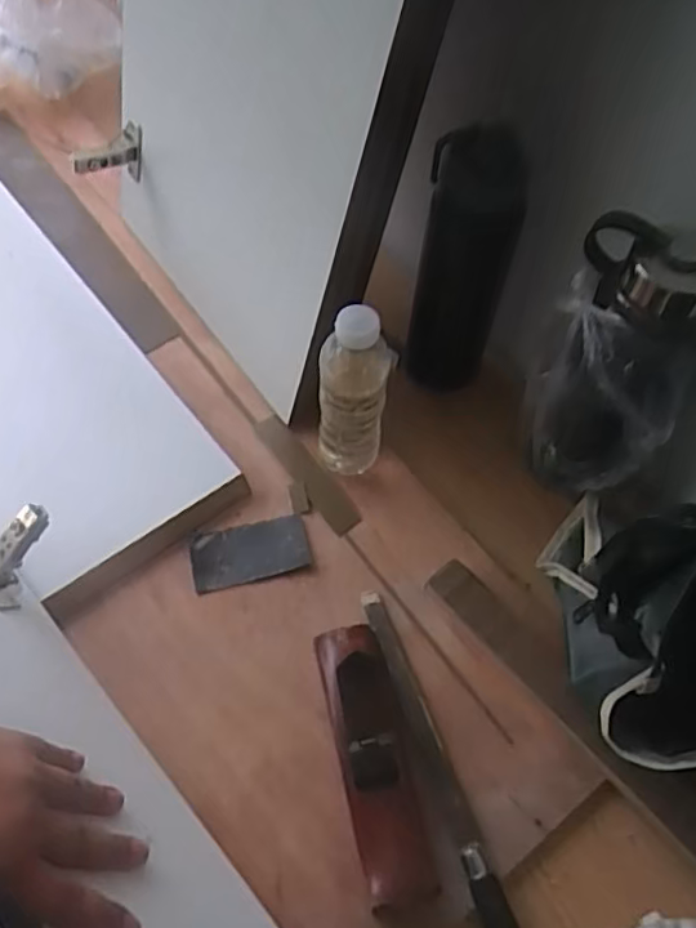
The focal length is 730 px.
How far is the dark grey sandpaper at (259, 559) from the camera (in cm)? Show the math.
Endpoints: (191, 567), (309, 540)
Real size ≈ 10.5 cm
Size in the image = √((309 - 191)² + (567 - 540)²) = 121 px
Distance from the camera = focal length × real size / size in the image = 730 × 10.5 / 121 = 63.3 cm
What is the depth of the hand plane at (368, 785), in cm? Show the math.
Endpoints: (343, 627), (409, 906)
Real size ≈ 20.7 cm
Size in the image = √((409 - 343)² + (906 - 627)²) = 287 px
Distance from the camera = focal length × real size / size in the image = 730 × 20.7 / 287 = 52.7 cm
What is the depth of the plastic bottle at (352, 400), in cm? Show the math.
Endpoints: (366, 305), (336, 473)
Real size ≈ 14.2 cm
Size in the image = √((366 - 336)² + (473 - 305)²) = 171 px
Distance from the camera = focal length × real size / size in the image = 730 × 14.2 / 171 = 60.6 cm
